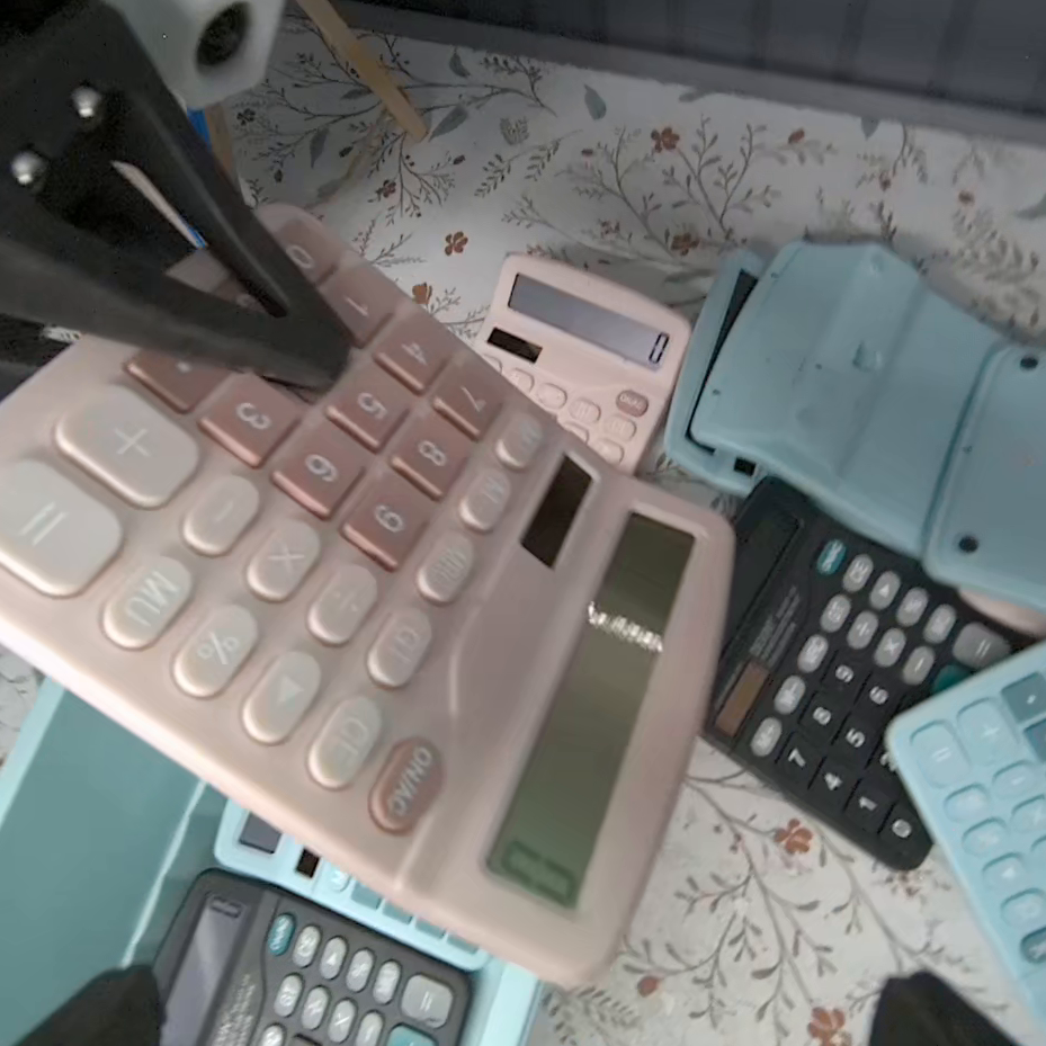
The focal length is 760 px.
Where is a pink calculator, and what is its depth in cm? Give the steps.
Position in the image: (365, 595)
Endpoints: (53, 360), (678, 786)
Size in pixels = sqrt((678 - 53)^2 + (786 - 360)^2) = 756 px
Actual size: about 15.0 cm
Depth = focal length * actual size / size in pixels = 760 * 15.0 / 756 = 15.1 cm
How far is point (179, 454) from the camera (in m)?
0.150
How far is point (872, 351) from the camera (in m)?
0.359
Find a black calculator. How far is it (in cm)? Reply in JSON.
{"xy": [312, 1030], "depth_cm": 35.4}
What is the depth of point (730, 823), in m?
0.369
